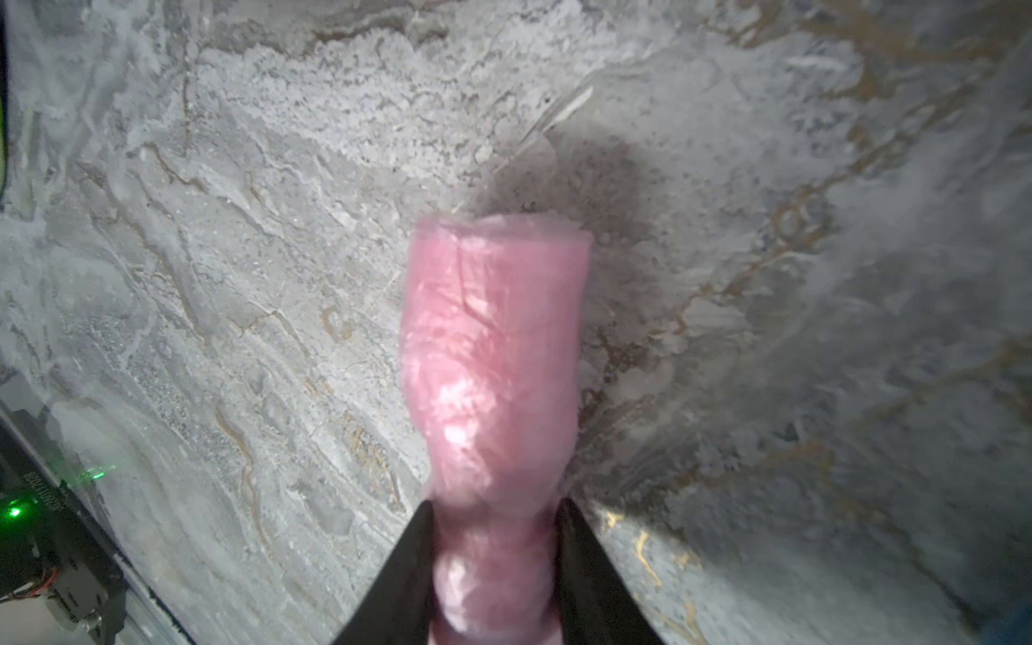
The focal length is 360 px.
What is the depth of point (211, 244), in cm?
15.1
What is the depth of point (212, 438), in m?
0.18
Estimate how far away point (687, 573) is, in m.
0.10
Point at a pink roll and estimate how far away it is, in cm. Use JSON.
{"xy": [496, 272], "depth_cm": 7.0}
